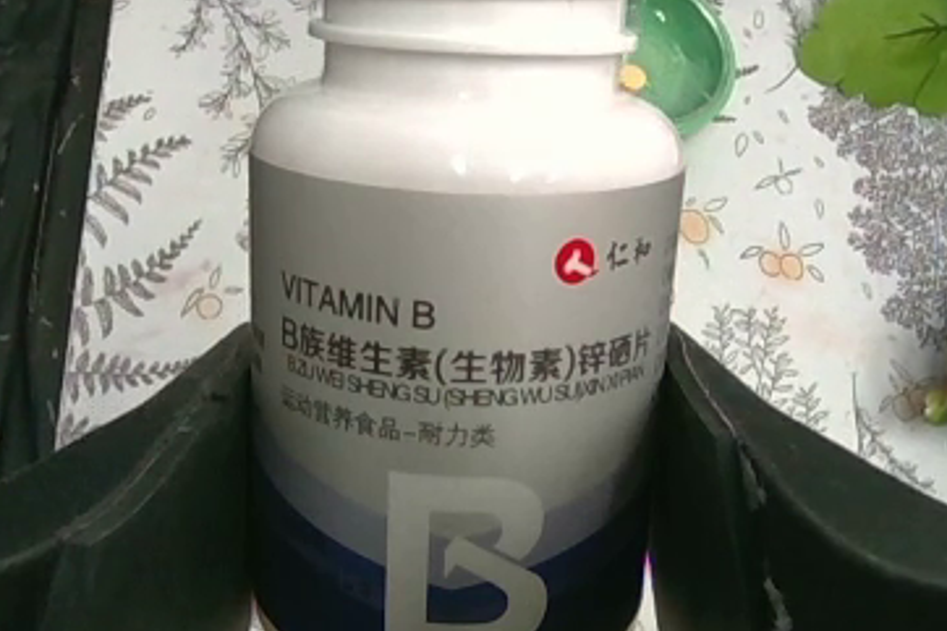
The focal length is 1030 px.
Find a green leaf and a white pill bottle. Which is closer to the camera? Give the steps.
Green leaf: pixel (901, 37), depth ≈ 39.8 cm
White pill bottle: pixel (472, 202), depth ≈ 9.8 cm
Depths: 9.8 < 39.8
Closer: white pill bottle
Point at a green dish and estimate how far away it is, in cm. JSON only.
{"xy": [681, 69], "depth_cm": 36.9}
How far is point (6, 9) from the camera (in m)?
0.333
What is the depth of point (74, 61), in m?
0.329
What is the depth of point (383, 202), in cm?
9.9
